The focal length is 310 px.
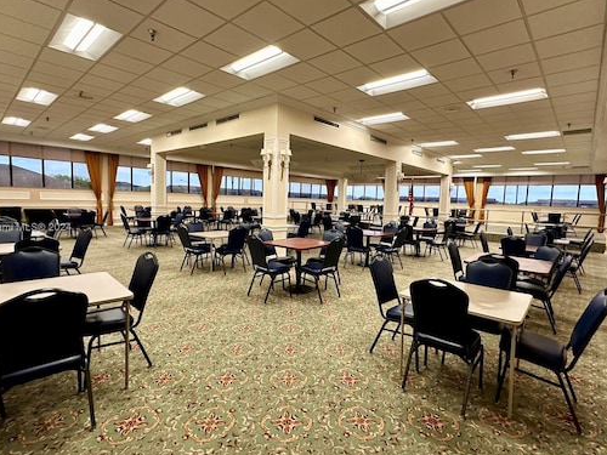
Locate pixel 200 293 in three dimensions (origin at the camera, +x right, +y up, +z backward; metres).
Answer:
(-1.57, -1.00, -4.75)

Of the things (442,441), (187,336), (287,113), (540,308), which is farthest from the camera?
(287,113)

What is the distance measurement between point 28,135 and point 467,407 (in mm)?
14046

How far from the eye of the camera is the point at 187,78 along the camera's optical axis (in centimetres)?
530

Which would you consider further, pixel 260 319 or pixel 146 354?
pixel 260 319

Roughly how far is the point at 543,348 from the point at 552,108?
589cm

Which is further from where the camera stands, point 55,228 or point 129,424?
point 55,228

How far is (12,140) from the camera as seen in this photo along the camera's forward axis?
35.4 feet

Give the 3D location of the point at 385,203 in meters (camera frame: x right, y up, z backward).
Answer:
(2.88, 0.86, -10.97)

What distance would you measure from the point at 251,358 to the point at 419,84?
192 inches

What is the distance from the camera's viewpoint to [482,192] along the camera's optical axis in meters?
19.3

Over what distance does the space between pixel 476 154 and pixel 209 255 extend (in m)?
10.3

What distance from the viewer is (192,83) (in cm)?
553

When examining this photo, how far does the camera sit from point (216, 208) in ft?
54.2

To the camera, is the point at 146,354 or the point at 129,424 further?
the point at 146,354

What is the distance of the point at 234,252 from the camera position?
5839mm

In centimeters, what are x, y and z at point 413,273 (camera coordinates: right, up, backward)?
(227, -95, -644)

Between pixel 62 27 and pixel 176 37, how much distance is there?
142 centimetres

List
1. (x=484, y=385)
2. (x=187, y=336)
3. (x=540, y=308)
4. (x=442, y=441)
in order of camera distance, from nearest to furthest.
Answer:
(x=442, y=441) < (x=484, y=385) < (x=187, y=336) < (x=540, y=308)

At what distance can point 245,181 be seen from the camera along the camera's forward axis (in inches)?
725

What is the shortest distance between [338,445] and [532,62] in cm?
514

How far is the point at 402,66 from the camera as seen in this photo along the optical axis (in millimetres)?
4515

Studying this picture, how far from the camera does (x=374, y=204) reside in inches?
897
